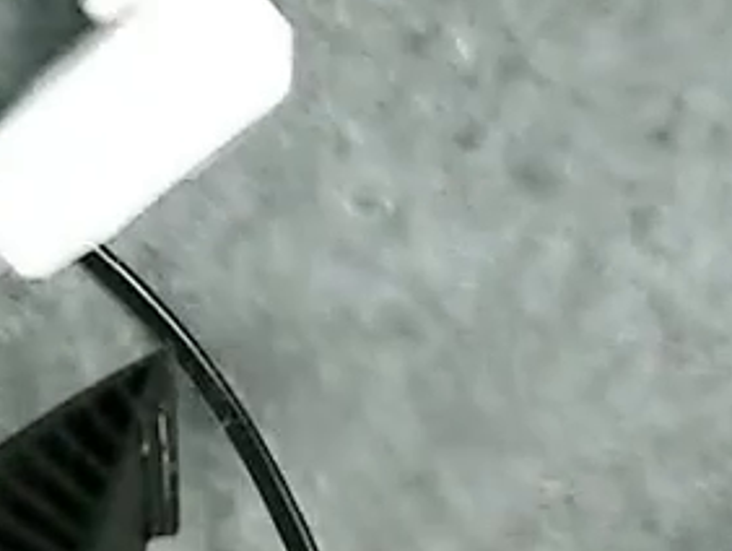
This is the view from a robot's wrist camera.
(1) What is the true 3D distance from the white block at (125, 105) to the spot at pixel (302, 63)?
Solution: About 3.5 cm.
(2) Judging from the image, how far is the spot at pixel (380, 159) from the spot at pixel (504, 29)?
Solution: About 2.7 cm.
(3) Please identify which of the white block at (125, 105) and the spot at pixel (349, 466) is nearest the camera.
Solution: The white block at (125, 105).
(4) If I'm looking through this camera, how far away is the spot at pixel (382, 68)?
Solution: About 17.7 cm.
